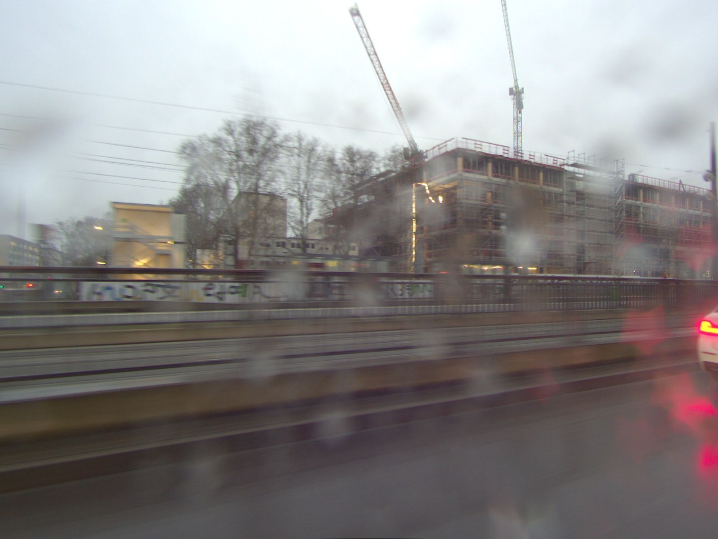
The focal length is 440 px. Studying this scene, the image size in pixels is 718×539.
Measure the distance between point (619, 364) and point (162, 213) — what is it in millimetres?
43647

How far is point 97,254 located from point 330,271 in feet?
85.0

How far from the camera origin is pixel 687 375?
5.13m

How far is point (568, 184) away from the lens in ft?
236

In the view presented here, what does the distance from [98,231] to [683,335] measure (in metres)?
42.4

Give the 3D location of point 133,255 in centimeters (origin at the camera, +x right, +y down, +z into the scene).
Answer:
(-1974, -118, 3953)

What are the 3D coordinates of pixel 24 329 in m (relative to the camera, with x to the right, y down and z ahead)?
(-6.11, 1.06, 8.32)

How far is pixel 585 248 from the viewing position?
7346 cm

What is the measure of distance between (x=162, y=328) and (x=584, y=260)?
7633cm

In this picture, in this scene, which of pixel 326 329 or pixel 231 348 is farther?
pixel 326 329

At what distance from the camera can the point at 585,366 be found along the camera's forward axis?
6.60 meters

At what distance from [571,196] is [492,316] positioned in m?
67.4

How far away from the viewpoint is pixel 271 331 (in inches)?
410

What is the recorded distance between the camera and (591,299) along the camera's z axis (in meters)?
7.13

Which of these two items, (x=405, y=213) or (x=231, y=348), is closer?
(x=231, y=348)

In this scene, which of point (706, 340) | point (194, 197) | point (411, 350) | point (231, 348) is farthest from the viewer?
point (194, 197)

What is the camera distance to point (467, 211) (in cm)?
6886

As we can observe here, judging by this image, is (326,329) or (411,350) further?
(411,350)

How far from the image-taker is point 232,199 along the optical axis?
56.2 m

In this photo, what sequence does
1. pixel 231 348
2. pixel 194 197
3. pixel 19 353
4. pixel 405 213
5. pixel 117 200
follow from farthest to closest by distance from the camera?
pixel 194 197 → pixel 405 213 → pixel 117 200 → pixel 231 348 → pixel 19 353

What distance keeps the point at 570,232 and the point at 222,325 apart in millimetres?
72666

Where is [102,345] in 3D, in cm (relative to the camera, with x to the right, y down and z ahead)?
(-498, 143, 879)

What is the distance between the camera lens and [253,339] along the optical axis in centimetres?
1012
